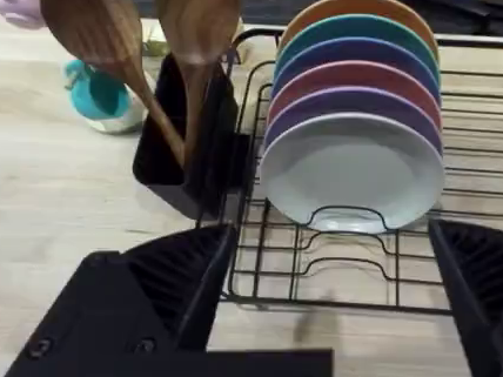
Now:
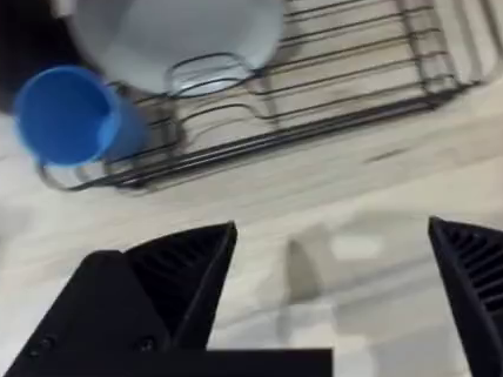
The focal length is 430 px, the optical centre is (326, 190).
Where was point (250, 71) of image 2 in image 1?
[388, 229]
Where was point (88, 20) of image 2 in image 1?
[277, 157]
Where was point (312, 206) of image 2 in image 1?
out of view
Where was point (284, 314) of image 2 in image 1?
out of view
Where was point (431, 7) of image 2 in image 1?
out of view
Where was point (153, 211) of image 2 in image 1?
[256, 331]
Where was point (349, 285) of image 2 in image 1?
out of view
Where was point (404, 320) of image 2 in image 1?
out of view
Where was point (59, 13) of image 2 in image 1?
[240, 128]
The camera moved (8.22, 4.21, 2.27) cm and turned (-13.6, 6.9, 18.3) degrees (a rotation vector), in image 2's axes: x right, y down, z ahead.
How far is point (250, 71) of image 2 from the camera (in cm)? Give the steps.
Same point in image 1: (388, 229)
Lens distortion: small
With the camera's turn undone = (388, 229) rotated by (13.6, -6.9, -18.3) degrees = (330, 115)
Disparity in x = 330 − 250 = 80 px
Pixels from centre = 330 − 326 = 4 px
Depth = (focal length × move right − pixels from centre × move ahead) ÷ disparity = (430 × 8.22 − 4 × 2.27) ÷ 80 = (3534.6 − 9.08) ÷ 80 = 3525.52 ÷ 80 = 44.1 cm
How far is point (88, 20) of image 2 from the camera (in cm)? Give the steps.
Same point in image 1: (277, 157)
Lens distortion: small
With the camera's turn undone = (277, 157) rotated by (13.6, -6.9, -18.3) degrees = (195, 77)
Disparity in x = 195 − 88 = 107 px
Pixels from centre = 195 − 326 = -131 px
Depth = (focal length × move right − pixels from centre × move ahead) ÷ disparity = (430 × 8.22 − (-131) × 2.27) ÷ 107 = (3534.6 − (-297.37)) ÷ 107 = 3831.97 ÷ 107 = 35.8 cm
